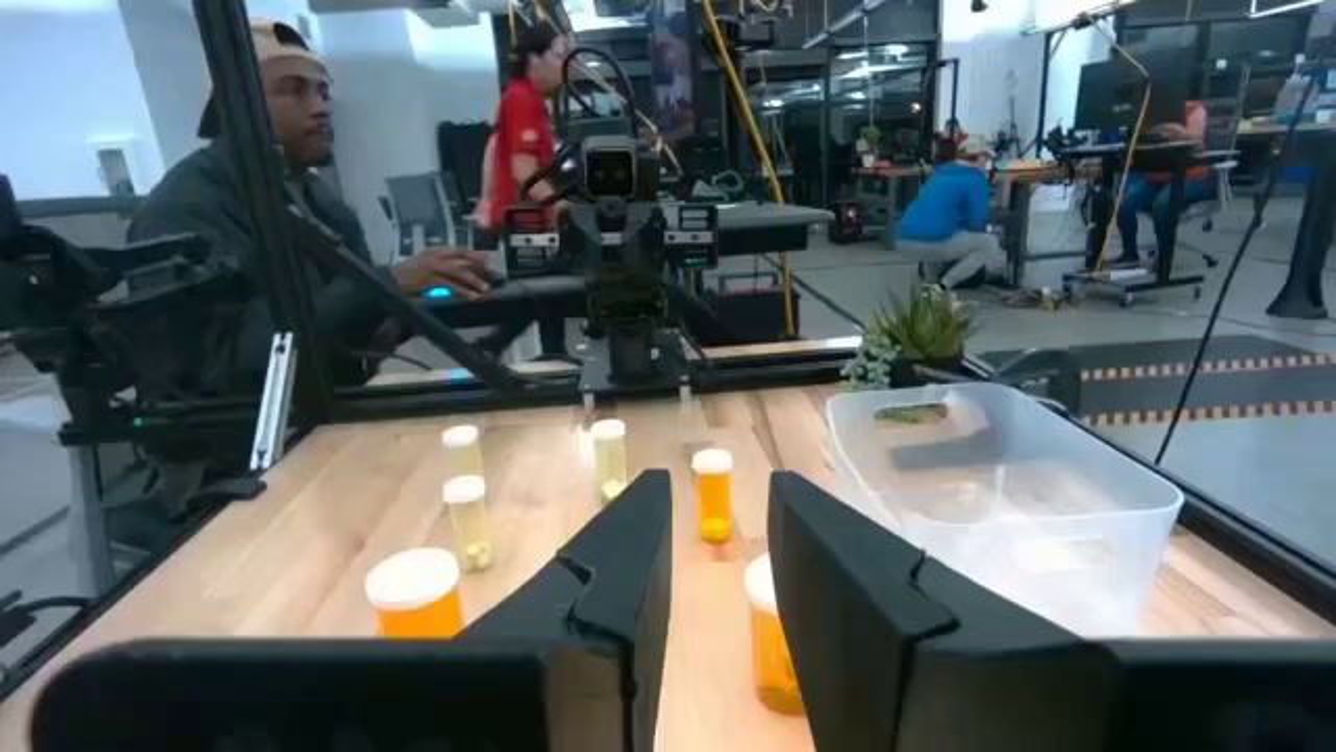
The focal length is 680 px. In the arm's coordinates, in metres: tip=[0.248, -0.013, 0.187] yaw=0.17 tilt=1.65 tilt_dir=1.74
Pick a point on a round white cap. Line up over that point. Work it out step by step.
Round white cap: pixel (712, 460)
Spot straight below the gripper: below the image
Offset right in the image ≈ 0.014 m
Offset up in the image ≈ 0.335 m
Image right, in the arm's axes = (cos(yaw), sin(yaw)) = (cos(0.17), sin(0.17)) = (0.986, 0.169)
Image up, in the arm's axes = (-sin(yaw), cos(yaw)) = (-0.169, 0.986)
Move = offset right × image right + offset up × image up = 0.014 × (0.986, 0.169) + 0.335 × (-0.169, 0.986) = (-0.043, 0.333) m
Target = tip + move = (0.248, -0.013) + (-0.043, 0.333) = (0.205, 0.320) m
Distance to move = √((-0.043)² + 0.333²) = 0.336 m
Already lined up (within 0.02 m)? 0.336 ≥ 0.02, so no
